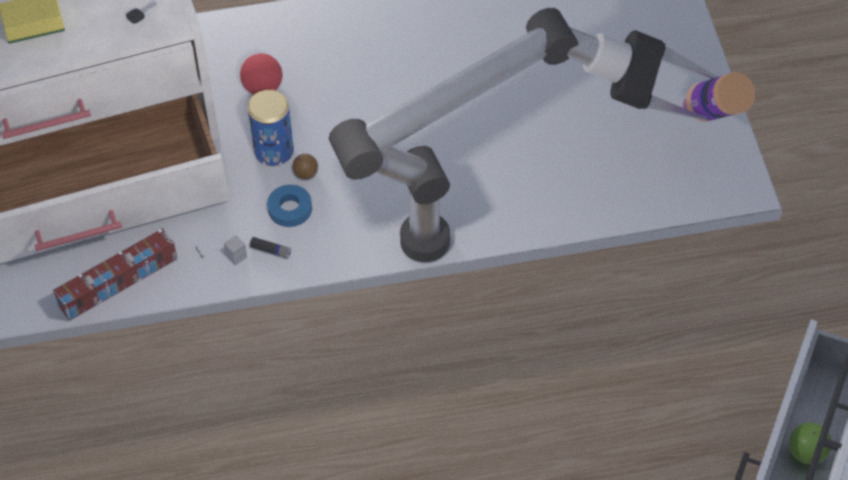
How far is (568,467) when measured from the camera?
3.422 m

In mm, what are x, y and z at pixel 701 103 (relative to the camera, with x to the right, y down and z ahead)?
(435, -214, 2944)

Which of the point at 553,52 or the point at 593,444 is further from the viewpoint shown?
the point at 593,444

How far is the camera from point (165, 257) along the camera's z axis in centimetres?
293.6

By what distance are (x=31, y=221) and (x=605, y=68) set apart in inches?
35.99

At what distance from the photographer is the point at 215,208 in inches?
118.77

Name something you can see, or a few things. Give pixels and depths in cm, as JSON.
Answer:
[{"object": "battery", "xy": [270, 247], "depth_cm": 295.1}, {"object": "block", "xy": [235, 250], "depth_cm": 292.4}]

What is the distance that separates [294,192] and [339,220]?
8.6 cm

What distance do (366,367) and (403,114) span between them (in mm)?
928

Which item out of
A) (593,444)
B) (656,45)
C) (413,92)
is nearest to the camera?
(656,45)

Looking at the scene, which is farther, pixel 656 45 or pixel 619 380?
pixel 619 380

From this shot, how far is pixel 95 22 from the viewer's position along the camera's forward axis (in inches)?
113.90

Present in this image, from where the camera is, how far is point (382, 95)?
3.146 m

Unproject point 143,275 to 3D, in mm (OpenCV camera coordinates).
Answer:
(-438, 55, 2933)

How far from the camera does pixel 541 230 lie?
2983 mm

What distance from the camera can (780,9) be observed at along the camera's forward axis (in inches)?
159.50

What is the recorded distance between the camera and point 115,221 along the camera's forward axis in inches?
114.74

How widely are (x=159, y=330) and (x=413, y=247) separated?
853mm
